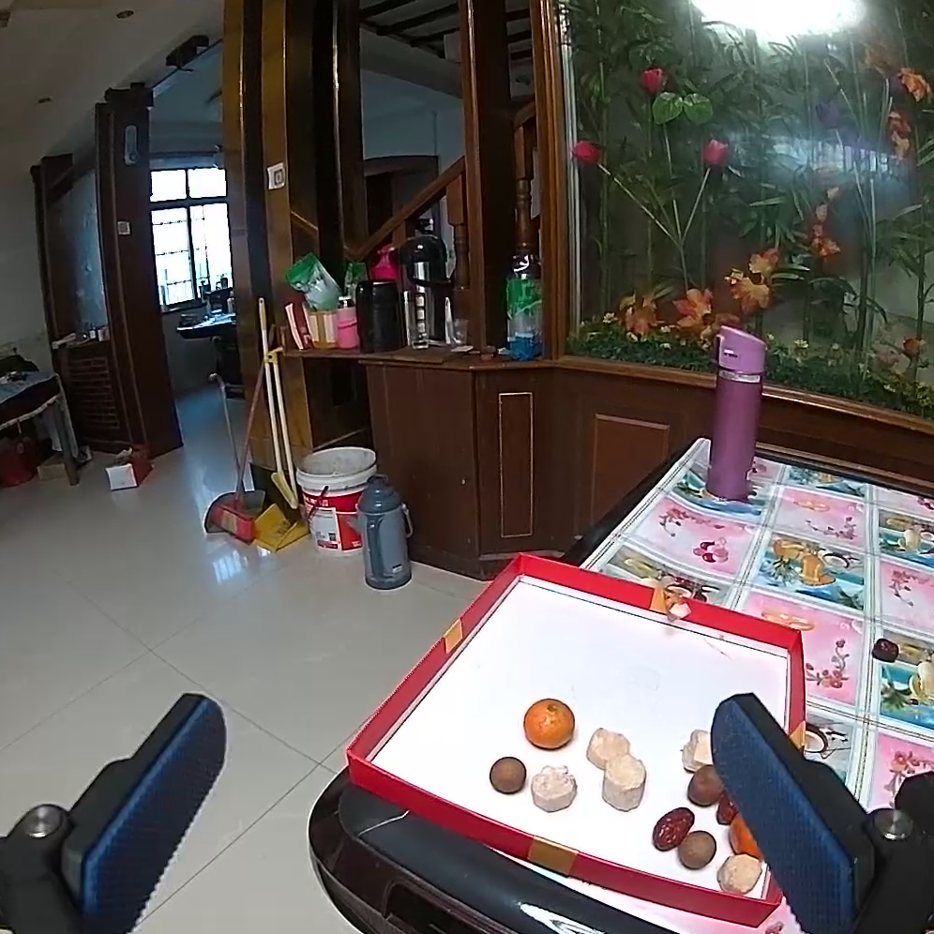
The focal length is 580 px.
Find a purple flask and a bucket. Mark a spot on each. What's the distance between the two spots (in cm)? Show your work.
Purple flask: at (740, 352), depth ~ 62.1 cm
Bucket: at (333, 474), depth ~ 198.9 cm
Offset across the image ~ 79.9 cm
Depth offset = 198.9 - 62.1 = 136.8 cm
Total distance = sqrt(offset across the image**2 + depth offset**2) = sqrt(79.9**2 + 136.8**2) = 158.4 cm
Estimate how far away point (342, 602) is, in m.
1.832
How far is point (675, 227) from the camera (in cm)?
134.2
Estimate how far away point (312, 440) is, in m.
2.214
